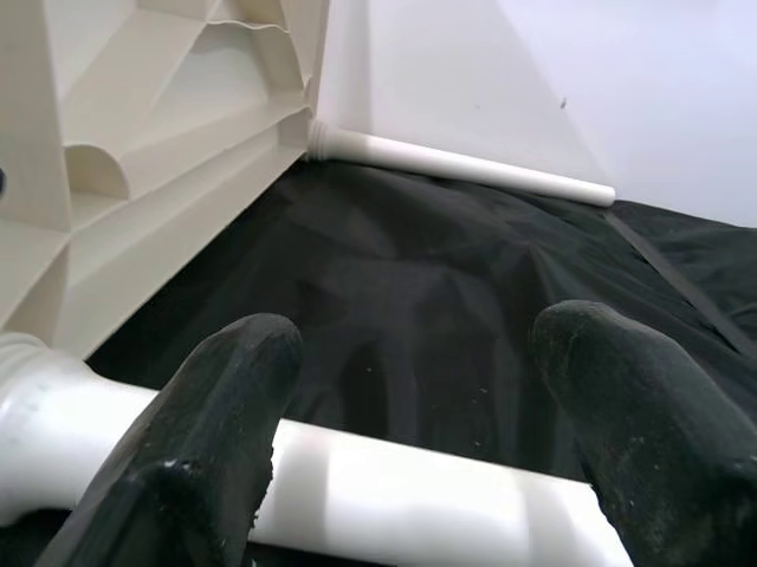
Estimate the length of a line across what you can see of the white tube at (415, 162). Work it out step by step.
Actual span ≈ 38.3 cm
Opposite edges: (310, 139), (608, 205)
Span in pixels = √((608 − 310)² + (205 − 139)²) = 305 px
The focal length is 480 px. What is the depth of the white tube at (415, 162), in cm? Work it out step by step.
Distance = focal length × actual span / span in pixels = 480 × 38.3 / 305 = 60.3 cm
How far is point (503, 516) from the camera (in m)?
0.140
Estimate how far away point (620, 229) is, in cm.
51.2
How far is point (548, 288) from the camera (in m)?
0.302
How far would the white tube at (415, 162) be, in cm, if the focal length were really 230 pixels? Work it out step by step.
Distance = focal length × actual span / span in pixels = 230 × 38.3 / 305 = 28.9 cm
